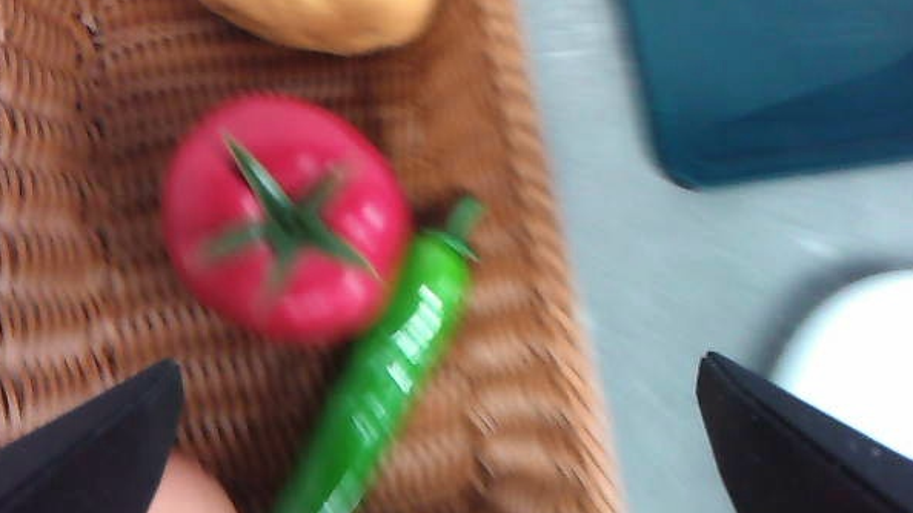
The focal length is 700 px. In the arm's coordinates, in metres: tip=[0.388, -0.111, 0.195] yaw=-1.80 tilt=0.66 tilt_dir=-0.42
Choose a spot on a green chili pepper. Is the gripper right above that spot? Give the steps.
Green chili pepper: at (378, 400)
Spot straight below the gripper: (392, 396)
Gap right in the image: about -0.005 m
Gap up in the image: about -0.001 m
Image right, in the arm's axes = (cos(yaw), sin(yaw)) = (cos(-1.80), sin(-1.80)) = (-0.227, -0.974)
Image up, in the arm's axes = (-sin(yaw), cos(yaw)) = (0.974, -0.227)
Move = gap right * image right + gap up * image up = -0.005 * (-0.227, -0.974) + (-0.001) * (0.974, -0.227) = (0.000, 0.005) m
Target = tip + move = (0.388, -0.111) + (0.000, 0.005) = (0.388, -0.106) m
Length of the move = sqrt(0.000^2 + 0.005^2) = 0.005 m
Lined up (within 0.02 m)? 0.005 < 0.02, so yes
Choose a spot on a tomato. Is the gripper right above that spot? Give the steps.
Tomato: at (286, 218)
Spot straight below the gripper: (392, 396)
Gap right in the image: about -0.037 m
Gap up in the image: about 0.052 m
Image right, in the arm's axes = (cos(yaw), sin(yaw)) = (cos(-1.80), sin(-1.80)) = (-0.227, -0.974)
Image up, in the arm's axes = (-sin(yaw), cos(yaw)) = (0.974, -0.227)
Move = gap right * image right + gap up * image up = -0.037 * (-0.227, -0.974) + 0.052 * (0.974, -0.227) = (0.059, 0.024) m
Target = tip + move = (0.388, -0.111) + (0.059, 0.024) = (0.447, -0.087) m
Length of the move = sqrt(0.059^2 + 0.024^2) = 0.064 m
Lined up (within 0.02 m)? 0.064 >= 0.02, so no
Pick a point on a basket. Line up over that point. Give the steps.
Basket: at (48, 132)
Spot straight below the gripper: (392, 396)
Gap right in the image: about -0.125 m
Gap up in the image: about 0.091 m
Image right, in the arm's axes = (cos(yaw), sin(yaw)) = (cos(-1.80), sin(-1.80)) = (-0.227, -0.974)
Image up, in the arm's axes = (-sin(yaw), cos(yaw)) = (0.974, -0.227)
Move = gap right * image right + gap up * image up = -0.125 * (-0.227, -0.974) + 0.091 * (0.974, -0.227) = (0.117, 0.101) m
Target = tip + move = (0.388, -0.111) + (0.117, 0.101) = (0.505, -0.010) m
Length of the move = sqrt(0.117^2 + 0.101^2) = 0.155 m
Already lined up (within 0.02 m)? 0.155 >= 0.02, so no
